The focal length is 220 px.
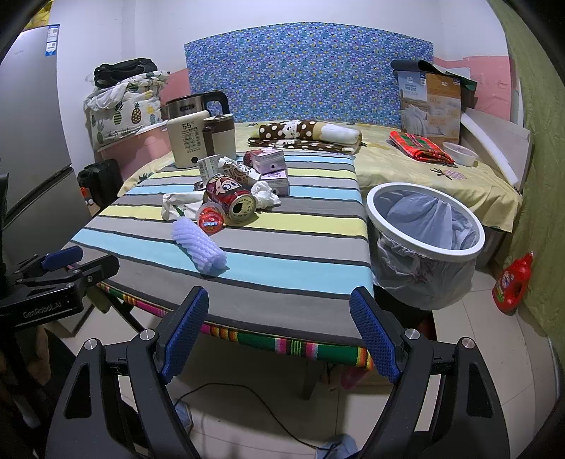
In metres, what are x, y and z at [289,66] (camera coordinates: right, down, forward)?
(0.095, -1.214, 1.231)

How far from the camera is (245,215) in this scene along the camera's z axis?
326 mm

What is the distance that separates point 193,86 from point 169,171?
1346 mm

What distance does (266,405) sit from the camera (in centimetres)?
49.1

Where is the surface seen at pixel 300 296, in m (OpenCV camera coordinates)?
(0.025, 0.062, 0.214)

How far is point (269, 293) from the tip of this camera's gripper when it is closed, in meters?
0.09

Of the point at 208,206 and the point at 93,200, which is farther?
the point at 93,200

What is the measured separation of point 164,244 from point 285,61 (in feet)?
5.18

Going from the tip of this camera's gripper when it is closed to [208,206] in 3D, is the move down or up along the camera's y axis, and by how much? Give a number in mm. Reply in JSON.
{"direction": "up", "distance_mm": 78}

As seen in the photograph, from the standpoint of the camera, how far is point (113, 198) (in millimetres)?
1034

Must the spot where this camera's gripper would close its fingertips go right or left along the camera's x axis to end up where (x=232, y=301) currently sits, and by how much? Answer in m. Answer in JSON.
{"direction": "left", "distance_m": 0.046}

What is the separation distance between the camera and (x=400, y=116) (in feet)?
4.09

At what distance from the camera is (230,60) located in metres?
1.24

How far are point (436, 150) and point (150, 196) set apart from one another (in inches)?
46.84

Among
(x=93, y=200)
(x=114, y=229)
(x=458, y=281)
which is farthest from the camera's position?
(x=93, y=200)

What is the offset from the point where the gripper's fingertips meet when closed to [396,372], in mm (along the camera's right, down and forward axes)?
(43, 14, -70)

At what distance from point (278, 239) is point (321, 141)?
75.0 centimetres

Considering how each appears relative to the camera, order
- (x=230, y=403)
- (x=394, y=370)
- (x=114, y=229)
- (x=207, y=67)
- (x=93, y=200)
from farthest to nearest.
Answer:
1. (x=207, y=67)
2. (x=93, y=200)
3. (x=230, y=403)
4. (x=114, y=229)
5. (x=394, y=370)

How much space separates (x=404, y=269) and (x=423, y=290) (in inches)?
2.09

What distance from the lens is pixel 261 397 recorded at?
20.23 inches

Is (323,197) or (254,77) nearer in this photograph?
(323,197)

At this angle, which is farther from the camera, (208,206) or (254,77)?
(254,77)

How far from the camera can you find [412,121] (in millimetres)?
1095

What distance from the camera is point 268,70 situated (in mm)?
1268

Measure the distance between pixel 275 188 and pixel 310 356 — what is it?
29.1cm

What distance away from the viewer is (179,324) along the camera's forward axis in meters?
0.08

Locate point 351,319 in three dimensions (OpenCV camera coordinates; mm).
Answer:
(70, 80, 184)
